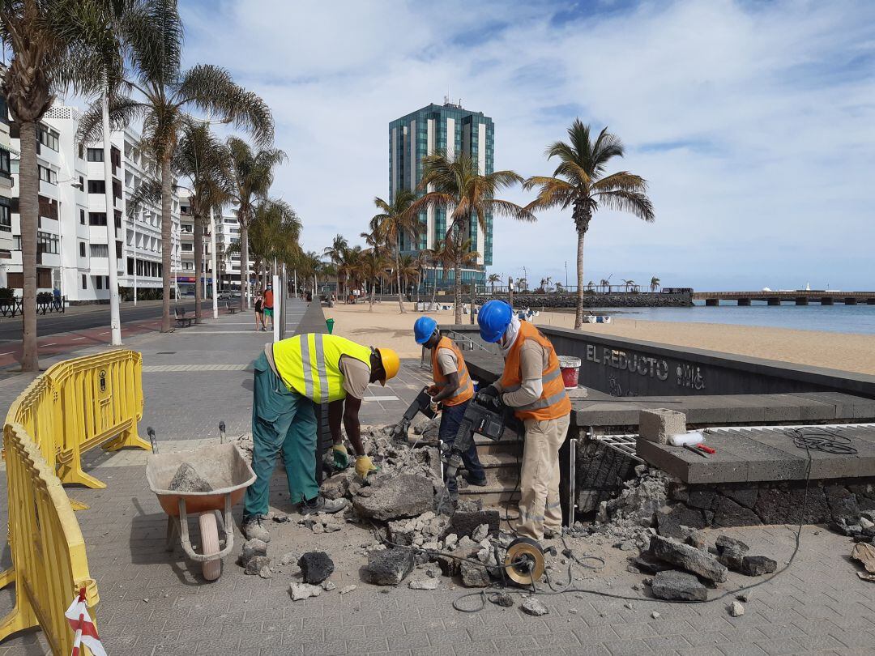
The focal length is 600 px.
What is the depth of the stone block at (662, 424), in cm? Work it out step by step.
Opposite edges: (638, 426), (686, 426)
Real span ~ 36.2 cm
Span in the image = 686 - 638 = 48 px
Depth = focal length * real span / span in the image = 600 * 36.2 / 48 = 452.5 cm
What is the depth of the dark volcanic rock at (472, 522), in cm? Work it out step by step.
Opposite edges: (446, 531), (499, 528)
Real span ~ 38.3 cm
Span in the image = sqrt((499 - 446)**2 + (531 - 528)**2) = 53 px
Depth = focal length * real span / span in the image = 600 * 38.3 / 53 = 433.6 cm
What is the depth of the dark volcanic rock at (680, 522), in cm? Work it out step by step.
Opposite edges: (653, 519), (698, 526)
Real span ~ 33.5 cm
Span in the image = sqrt((698 - 653)**2 + (526 - 519)**2) = 46 px
Depth = focal length * real span / span in the image = 600 * 33.5 / 46 = 437.0 cm
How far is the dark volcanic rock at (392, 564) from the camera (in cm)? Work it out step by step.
Opposite edges: (364, 567), (413, 567)
Real span ~ 30.4 cm
Span in the image = 413 - 364 = 49 px
Depth = focal length * real span / span in the image = 600 * 30.4 / 49 = 372.2 cm
